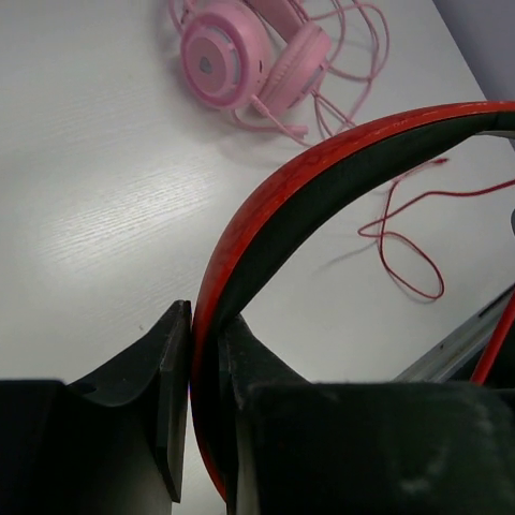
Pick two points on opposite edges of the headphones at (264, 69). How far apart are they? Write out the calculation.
Actual span ≈ 15.5 cm
Edges: (182, 69), (326, 69)
Apparent span = 326 - 182 = 144 px
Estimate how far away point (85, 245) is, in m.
0.395
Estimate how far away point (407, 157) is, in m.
0.109
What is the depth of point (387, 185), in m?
0.558
